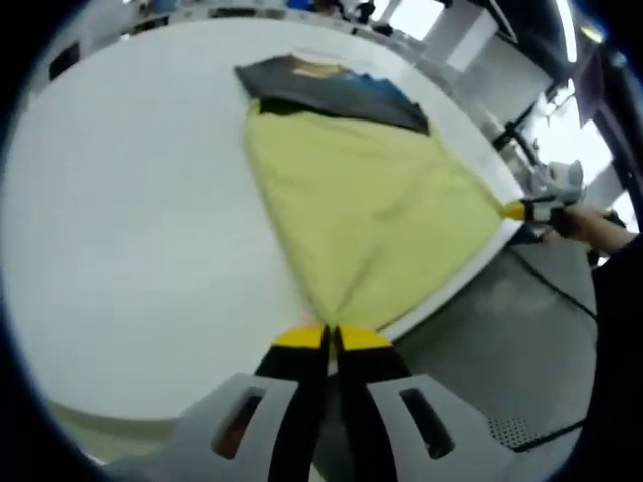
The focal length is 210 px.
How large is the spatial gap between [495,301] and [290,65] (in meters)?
0.492

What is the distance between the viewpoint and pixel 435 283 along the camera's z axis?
0.188m

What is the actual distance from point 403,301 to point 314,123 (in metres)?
0.208

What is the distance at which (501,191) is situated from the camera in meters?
0.402

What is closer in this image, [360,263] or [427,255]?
[360,263]

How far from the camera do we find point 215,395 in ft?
0.153

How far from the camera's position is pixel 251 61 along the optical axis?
272 millimetres

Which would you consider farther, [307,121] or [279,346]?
[307,121]

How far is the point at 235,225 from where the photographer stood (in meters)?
0.144

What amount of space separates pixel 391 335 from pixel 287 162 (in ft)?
0.561

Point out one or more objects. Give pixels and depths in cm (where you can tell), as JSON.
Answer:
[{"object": "dark cloth", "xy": [322, 86], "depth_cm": 27.3}, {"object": "yellow garment", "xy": [373, 212], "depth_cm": 19.2}, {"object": "black cable", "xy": [553, 286]}]

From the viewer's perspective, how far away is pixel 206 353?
0.330 feet

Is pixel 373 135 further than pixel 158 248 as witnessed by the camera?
Yes

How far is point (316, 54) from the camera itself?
0.380m

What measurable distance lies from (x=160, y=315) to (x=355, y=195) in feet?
0.610

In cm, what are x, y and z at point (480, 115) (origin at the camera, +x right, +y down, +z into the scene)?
(163.8, -130.1, 160.1)

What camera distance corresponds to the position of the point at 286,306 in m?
0.133

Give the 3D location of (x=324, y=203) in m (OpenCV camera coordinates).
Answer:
(-0.004, -0.028, 0.178)
